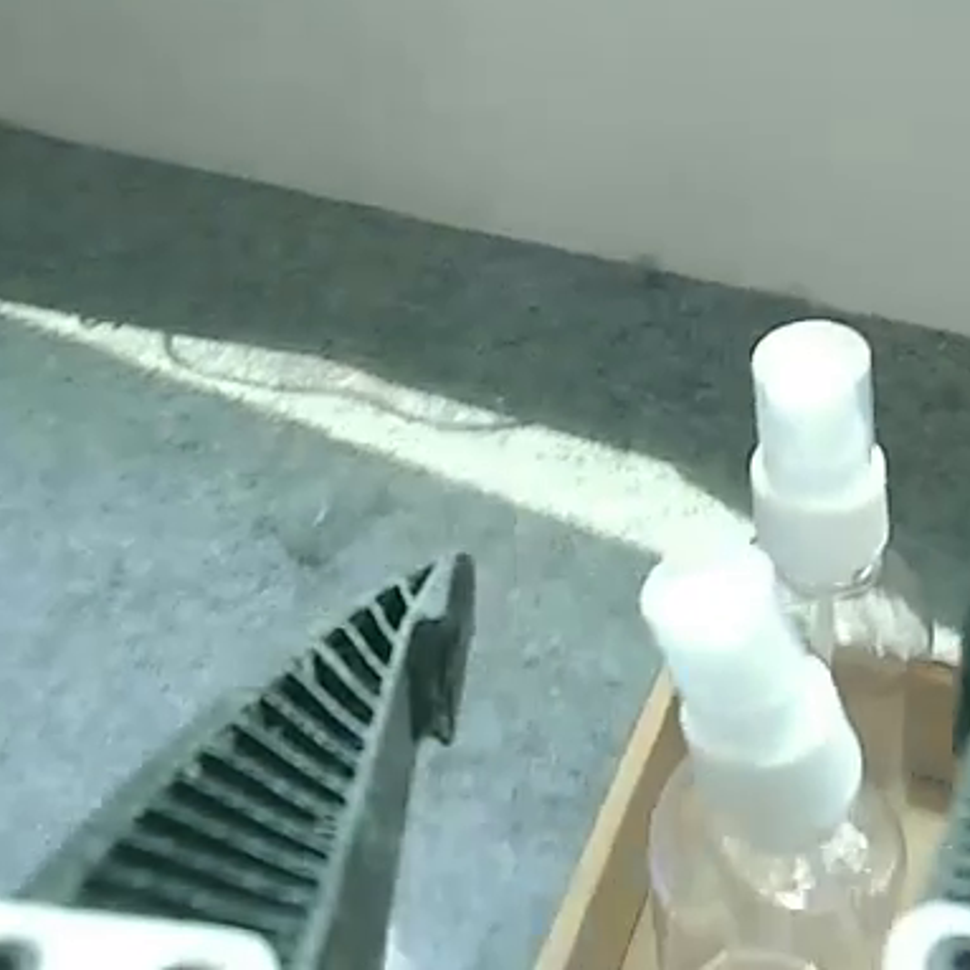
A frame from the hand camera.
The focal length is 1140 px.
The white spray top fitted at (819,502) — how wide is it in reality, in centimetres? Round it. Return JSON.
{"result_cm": 2}

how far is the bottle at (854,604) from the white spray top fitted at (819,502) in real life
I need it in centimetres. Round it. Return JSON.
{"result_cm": 3}

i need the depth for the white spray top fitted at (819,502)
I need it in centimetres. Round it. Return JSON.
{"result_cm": 18}

